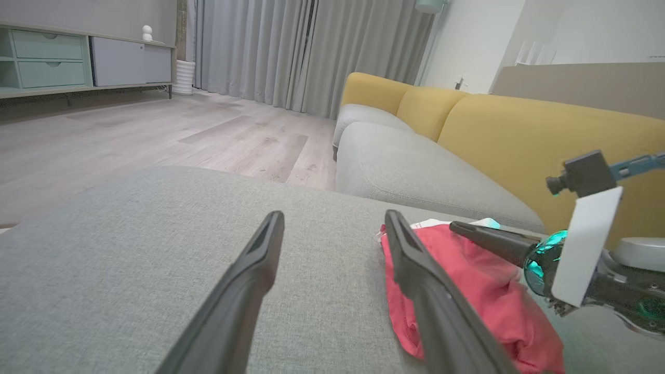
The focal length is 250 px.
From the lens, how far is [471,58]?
201.3 cm

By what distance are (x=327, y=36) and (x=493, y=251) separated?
11.924 feet

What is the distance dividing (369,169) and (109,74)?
2087mm

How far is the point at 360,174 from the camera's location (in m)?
0.742

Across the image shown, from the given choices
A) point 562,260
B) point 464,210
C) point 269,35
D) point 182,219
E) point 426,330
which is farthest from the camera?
point 269,35

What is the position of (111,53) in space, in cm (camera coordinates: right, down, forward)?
(-153.0, -100.4, 167.7)

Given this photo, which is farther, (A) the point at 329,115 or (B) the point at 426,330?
(A) the point at 329,115

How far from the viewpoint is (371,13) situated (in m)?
3.088

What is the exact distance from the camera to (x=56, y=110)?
1.535 meters

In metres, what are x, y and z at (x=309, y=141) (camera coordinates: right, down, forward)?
(-0.194, -0.492, 2.196)

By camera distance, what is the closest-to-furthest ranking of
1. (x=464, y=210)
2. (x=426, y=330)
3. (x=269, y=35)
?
(x=426, y=330)
(x=464, y=210)
(x=269, y=35)

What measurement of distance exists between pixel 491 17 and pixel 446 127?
107.5cm

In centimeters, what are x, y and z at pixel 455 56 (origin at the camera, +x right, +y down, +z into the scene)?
(114.6, -132.3, 232.8)

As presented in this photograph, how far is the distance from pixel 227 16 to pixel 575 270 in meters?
4.011

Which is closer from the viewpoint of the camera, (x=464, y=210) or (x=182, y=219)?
(x=182, y=219)

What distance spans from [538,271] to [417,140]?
3.718ft

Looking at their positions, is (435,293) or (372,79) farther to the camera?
(372,79)

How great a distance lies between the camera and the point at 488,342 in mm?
56

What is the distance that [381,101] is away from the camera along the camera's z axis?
105.56 inches

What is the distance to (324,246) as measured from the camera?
293 millimetres

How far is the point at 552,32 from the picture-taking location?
153.6 cm

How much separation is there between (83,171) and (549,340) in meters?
1.463

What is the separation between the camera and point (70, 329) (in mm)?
162
